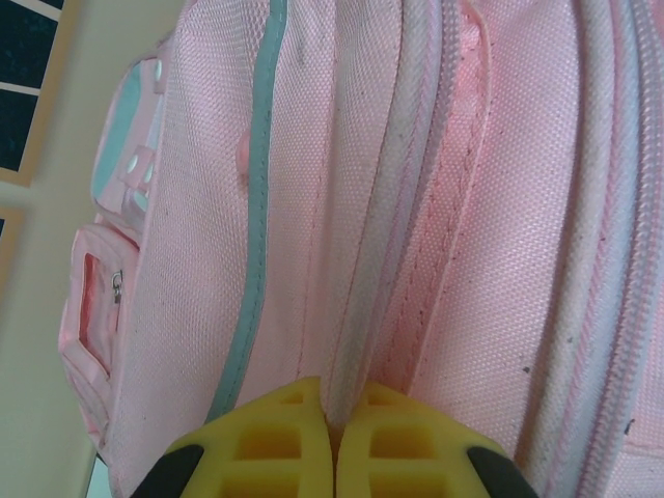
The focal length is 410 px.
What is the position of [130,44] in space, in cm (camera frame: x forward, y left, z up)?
(40.7, 20.0, 20.7)

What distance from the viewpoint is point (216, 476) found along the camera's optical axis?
57 mm

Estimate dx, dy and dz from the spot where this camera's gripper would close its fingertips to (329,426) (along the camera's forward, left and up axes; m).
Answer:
(-0.024, 0.002, 0.004)

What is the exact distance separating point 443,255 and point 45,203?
0.400m

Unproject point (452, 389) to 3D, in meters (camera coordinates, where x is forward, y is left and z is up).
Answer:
(0.098, -0.029, -0.033)

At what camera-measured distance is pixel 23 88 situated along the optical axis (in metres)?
0.352

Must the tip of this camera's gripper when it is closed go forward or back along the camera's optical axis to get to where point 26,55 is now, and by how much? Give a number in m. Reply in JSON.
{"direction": "forward", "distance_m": 0.257}

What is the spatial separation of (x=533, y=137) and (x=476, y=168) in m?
0.015

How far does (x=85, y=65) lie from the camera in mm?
382

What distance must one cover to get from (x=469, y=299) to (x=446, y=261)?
0.010 metres

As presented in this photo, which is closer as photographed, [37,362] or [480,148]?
[480,148]

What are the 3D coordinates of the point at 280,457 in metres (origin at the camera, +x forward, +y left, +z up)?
(0.071, 0.009, -0.036)

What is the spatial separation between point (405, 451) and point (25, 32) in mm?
449

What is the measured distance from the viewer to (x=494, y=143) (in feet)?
0.324

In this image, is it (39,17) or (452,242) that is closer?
(452,242)

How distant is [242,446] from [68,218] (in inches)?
15.88

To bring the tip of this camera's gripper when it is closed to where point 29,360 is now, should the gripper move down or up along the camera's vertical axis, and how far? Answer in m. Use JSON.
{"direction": "down", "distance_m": 0.068}

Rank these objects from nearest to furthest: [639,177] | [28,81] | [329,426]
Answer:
1. [329,426]
2. [639,177]
3. [28,81]

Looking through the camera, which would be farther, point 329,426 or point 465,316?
point 465,316

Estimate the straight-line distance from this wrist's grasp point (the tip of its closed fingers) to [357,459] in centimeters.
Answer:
3.3

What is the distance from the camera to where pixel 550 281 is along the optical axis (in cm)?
9.2

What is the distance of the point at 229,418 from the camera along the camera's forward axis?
0.074m

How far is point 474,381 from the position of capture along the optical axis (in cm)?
9.6

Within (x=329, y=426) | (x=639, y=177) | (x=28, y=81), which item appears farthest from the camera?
(x=28, y=81)

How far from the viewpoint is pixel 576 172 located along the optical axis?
0.093 metres

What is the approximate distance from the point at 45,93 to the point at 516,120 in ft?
1.359

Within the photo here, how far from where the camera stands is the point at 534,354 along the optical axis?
9.3 cm
